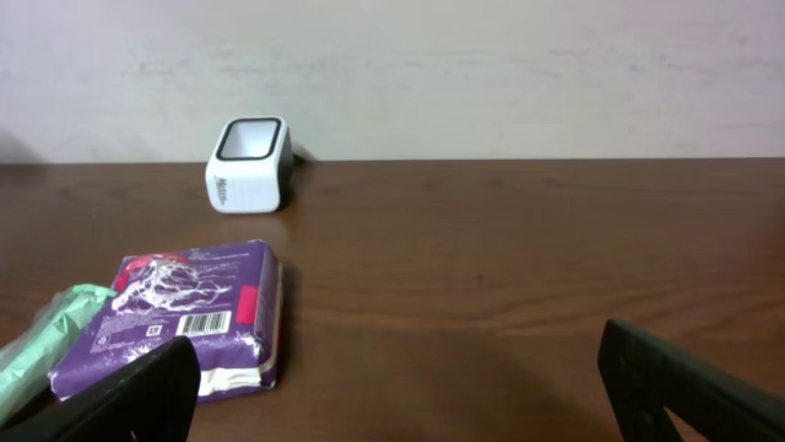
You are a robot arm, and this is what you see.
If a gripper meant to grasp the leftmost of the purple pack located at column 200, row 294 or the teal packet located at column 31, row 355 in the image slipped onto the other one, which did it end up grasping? the purple pack
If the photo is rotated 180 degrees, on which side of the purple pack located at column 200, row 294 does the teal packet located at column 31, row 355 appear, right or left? right
